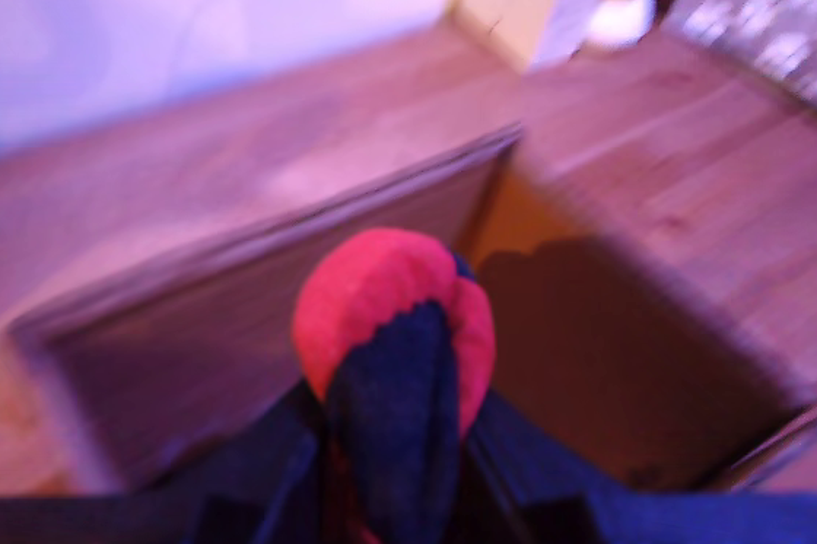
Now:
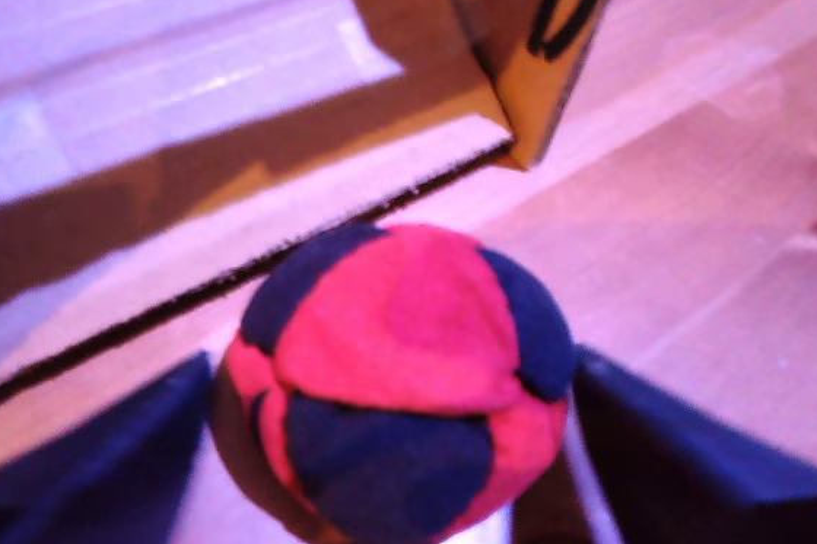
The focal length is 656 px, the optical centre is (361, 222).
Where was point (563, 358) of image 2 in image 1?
moved
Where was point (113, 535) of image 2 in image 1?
on the gripper
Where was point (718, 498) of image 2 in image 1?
on the gripper
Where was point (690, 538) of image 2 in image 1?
on the gripper
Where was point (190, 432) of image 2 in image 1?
on the gripper
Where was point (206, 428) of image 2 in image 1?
on the gripper
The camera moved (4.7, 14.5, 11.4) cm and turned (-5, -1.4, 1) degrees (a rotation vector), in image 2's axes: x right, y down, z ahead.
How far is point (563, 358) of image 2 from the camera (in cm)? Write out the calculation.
Match in image 1: it moved, so can't triangulate
Estimated depth ≈ 10.6 cm
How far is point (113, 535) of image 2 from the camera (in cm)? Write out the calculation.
Match in image 1: it moves with the camera, so can't triangulate
Estimated depth ≈ 9.1 cm
